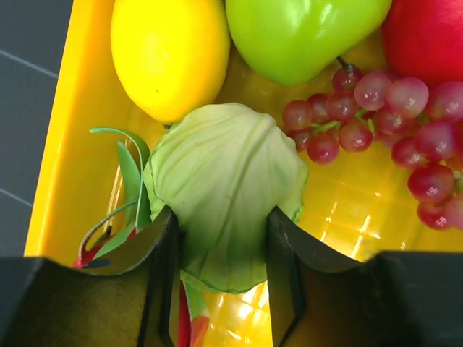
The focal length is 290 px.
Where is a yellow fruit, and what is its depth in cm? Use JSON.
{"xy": [171, 45], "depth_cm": 13.9}
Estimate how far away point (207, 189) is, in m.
0.119
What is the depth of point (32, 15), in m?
0.216
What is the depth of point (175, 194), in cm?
12.1
